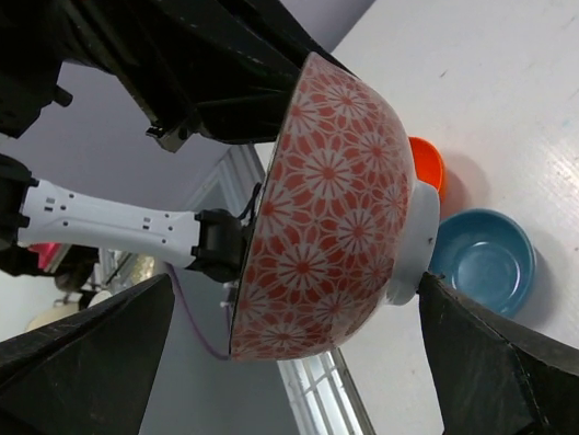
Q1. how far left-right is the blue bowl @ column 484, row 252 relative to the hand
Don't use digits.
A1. Right: one hundred eighty-three millimetres

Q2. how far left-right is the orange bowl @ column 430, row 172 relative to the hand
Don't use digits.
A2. Right: one hundred thirty-nine millimetres

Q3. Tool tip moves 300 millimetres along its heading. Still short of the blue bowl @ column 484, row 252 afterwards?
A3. No

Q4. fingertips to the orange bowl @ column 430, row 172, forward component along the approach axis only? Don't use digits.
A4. Two hundred eighty millimetres

